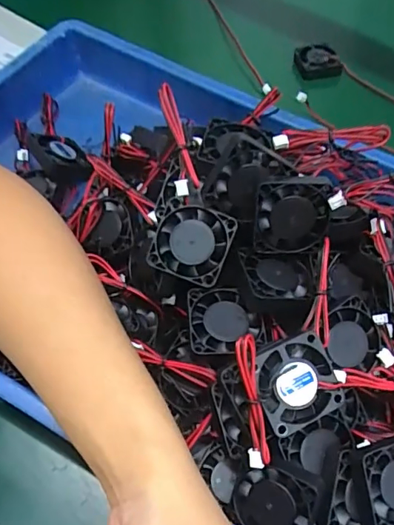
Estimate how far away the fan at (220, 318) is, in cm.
26.0
